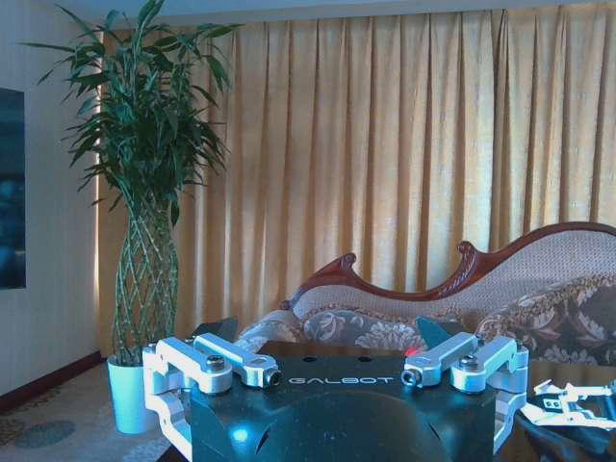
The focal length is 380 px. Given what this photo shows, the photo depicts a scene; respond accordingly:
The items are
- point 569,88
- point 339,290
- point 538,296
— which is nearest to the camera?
point 538,296

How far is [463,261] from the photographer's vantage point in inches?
72.79

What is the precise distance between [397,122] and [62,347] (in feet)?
8.394

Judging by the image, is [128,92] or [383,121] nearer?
[128,92]

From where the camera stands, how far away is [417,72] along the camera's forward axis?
235.1cm

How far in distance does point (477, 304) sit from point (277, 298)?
1266mm

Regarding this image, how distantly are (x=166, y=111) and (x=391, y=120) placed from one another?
134.7 cm

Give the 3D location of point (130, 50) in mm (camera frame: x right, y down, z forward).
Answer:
(-868, -897, 1824)

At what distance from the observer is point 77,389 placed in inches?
90.18

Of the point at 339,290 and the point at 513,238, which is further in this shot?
the point at 513,238

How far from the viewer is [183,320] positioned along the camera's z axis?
102.47 inches

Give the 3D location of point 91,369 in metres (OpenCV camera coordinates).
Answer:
(-1.492, 0.918, 2.579)

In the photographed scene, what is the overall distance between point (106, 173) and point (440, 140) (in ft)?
6.227

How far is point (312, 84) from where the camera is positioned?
2.456 meters

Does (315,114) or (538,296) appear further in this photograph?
(315,114)

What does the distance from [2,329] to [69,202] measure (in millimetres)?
834

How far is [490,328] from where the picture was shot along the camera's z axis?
1.536 metres

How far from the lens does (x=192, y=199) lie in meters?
2.591

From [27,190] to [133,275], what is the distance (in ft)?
2.994

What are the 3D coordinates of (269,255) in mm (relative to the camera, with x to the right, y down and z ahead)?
(-264, 134, 2538)

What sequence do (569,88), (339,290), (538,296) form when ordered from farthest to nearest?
(569,88)
(339,290)
(538,296)

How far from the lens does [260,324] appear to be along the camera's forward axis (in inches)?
64.44

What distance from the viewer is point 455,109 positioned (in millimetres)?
2315
